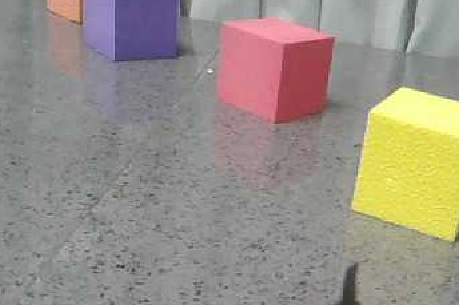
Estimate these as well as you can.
> To centre the yellow foam cube located at 426,144 in the next shot, should the wrist yaw left or right?
right
> Moving the yellow foam cube located at 426,144 only sideways to close the gap with the pink cube located at 275,59, does it go right or left?
left
